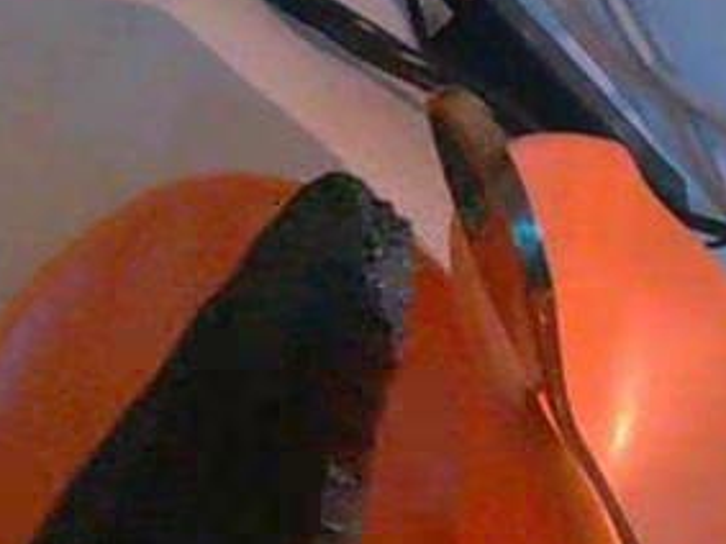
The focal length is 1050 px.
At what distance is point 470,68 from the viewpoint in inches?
17.29

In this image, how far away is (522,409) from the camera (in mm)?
121

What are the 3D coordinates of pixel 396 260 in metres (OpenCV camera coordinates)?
(0.003, -0.001, 0.097)

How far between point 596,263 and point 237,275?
6.44 inches

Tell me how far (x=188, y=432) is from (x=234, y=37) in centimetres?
25.2

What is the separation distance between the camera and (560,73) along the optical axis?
1.452 feet

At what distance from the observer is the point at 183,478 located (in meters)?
0.067

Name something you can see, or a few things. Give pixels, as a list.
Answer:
- spoon handle (506, 237)

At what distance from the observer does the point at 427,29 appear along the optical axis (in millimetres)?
445

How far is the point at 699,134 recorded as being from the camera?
46.9 cm

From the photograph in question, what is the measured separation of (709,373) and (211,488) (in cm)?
21.7

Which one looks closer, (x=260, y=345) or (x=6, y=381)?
(x=260, y=345)

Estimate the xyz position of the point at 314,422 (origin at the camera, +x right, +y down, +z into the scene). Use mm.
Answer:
(-3, 11, 76)

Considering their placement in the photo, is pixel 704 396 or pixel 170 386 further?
pixel 704 396

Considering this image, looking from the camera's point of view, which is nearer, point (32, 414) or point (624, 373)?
point (32, 414)

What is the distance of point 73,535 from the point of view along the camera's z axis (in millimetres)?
66

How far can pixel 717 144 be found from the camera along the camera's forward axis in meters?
0.467

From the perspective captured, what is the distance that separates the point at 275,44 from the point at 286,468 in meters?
0.270
